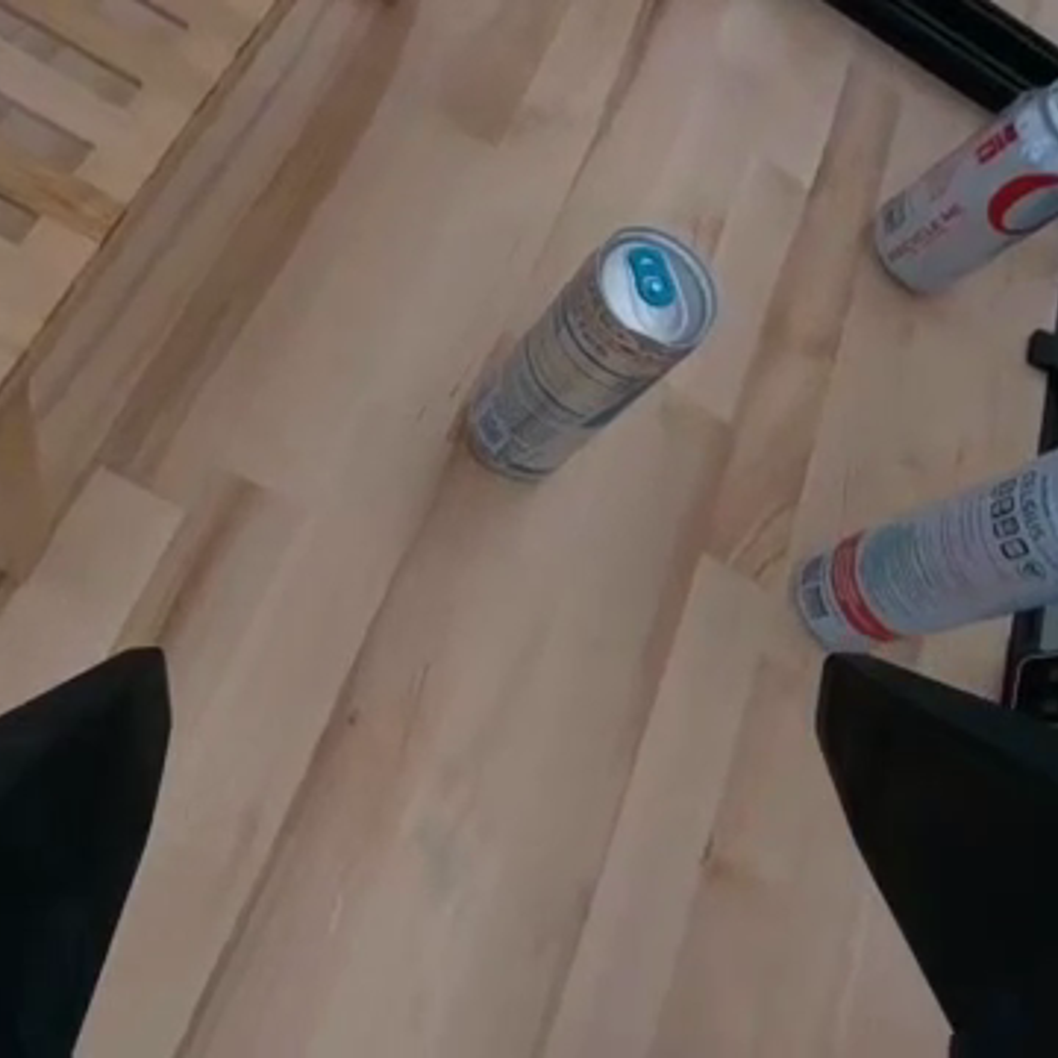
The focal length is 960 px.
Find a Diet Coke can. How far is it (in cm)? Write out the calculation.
Pixel: (1047, 151)
Edge pixels: (967, 141), (1034, 231)
Span in pixels = sqrt((1034 - 967)^2 + (231 - 141)^2) = 112 px
Actual span: about 6.1 cm
Depth = focal length * actual span / span in pixels = 960 * 6.1 / 112 = 52.3 cm
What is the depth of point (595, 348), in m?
0.357
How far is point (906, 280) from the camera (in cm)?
58.3
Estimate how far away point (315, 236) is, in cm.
46.9
